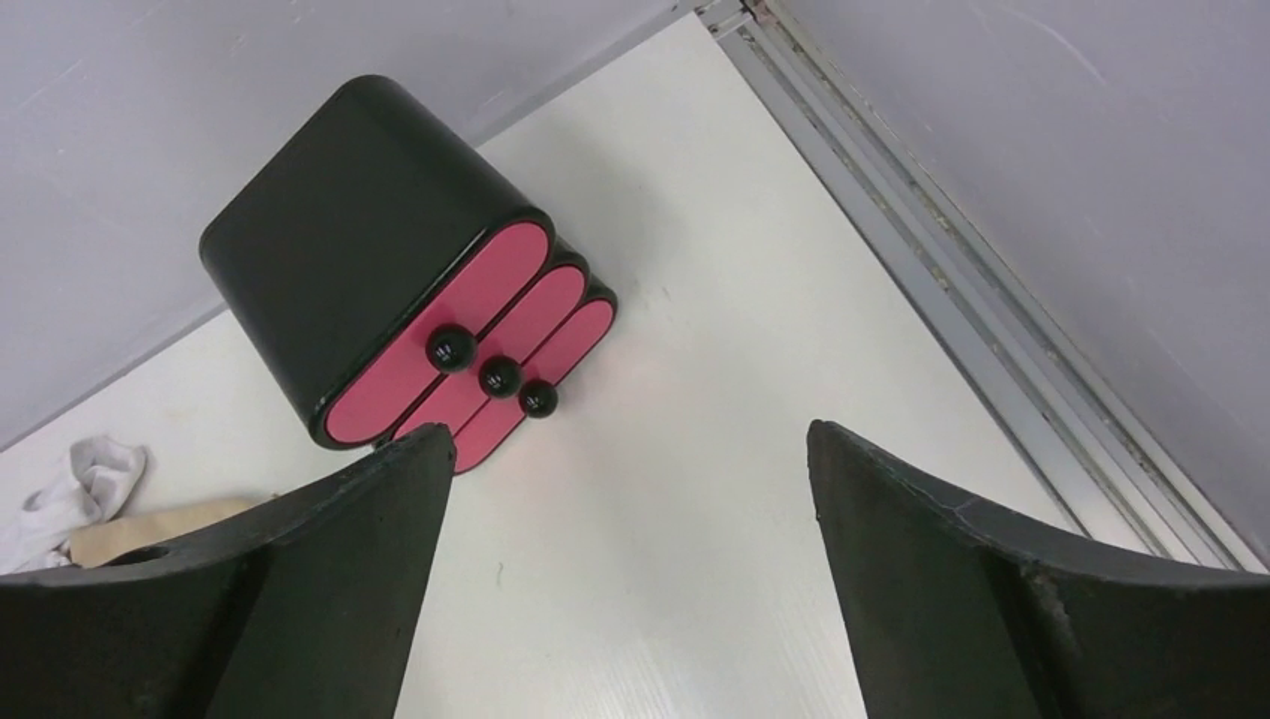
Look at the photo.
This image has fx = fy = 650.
I need the width of the small dark ball at (451, 343). Roughly is fine.
Answer:
28 millimetres
Depth estimate for the round black knob at (500, 370), please. Roughly is fine.
Answer:
434 millimetres
